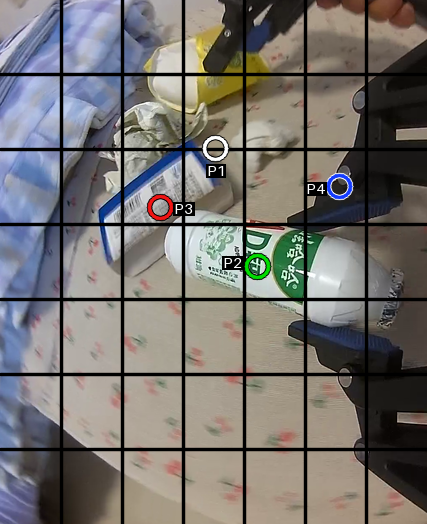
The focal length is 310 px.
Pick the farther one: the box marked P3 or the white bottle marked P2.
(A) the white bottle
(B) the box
B
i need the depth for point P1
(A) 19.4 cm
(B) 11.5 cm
A
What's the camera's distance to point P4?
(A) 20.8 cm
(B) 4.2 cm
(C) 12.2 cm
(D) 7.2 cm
D
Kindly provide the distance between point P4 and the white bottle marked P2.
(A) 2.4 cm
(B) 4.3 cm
B
